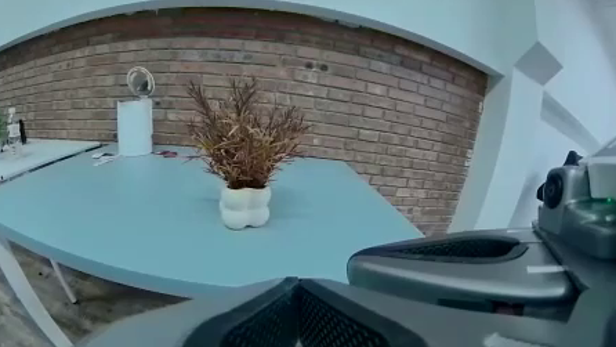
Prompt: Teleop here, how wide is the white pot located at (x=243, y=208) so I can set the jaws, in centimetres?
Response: 8.6

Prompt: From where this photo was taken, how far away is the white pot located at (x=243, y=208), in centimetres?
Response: 35.4

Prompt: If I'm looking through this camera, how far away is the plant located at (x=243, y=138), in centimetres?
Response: 30.0

